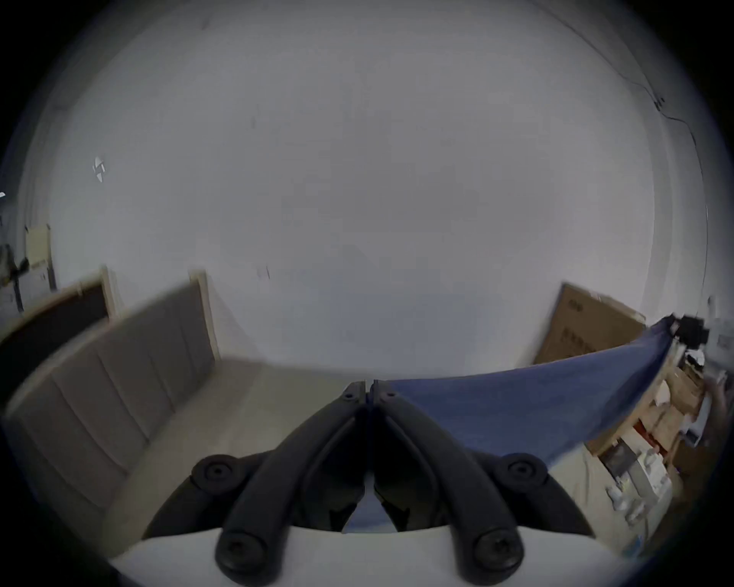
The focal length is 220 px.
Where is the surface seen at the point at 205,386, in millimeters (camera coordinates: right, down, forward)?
(-587, 332, 599)

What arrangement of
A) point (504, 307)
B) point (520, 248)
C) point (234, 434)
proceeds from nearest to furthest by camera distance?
point (234, 434) < point (520, 248) < point (504, 307)

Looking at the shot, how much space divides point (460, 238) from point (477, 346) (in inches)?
17.94

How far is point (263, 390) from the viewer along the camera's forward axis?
659 millimetres

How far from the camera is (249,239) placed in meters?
0.655

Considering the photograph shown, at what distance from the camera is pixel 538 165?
560 mm

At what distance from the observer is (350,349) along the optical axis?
803mm

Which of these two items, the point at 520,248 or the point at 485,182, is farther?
the point at 520,248

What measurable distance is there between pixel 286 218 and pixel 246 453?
70.1cm

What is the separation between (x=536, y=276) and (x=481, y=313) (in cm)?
30.0

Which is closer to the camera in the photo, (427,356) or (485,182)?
(485,182)

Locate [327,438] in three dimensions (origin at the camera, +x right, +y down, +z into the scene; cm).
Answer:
(-1.4, 5.1, 6.6)

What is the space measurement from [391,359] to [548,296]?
75.9cm

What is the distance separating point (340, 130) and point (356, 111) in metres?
0.085

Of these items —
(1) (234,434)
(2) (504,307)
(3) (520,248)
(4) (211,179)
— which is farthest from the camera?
(2) (504,307)

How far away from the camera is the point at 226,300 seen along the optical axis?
72.5 cm

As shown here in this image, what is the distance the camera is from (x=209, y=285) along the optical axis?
702 mm

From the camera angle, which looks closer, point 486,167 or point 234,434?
point 234,434

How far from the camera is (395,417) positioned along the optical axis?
77 mm

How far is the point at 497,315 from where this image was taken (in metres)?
0.775

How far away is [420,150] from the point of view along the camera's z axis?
22.52 inches

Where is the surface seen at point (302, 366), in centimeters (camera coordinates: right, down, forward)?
(-26.1, 29.2, 82.7)

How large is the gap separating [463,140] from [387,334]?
734 millimetres
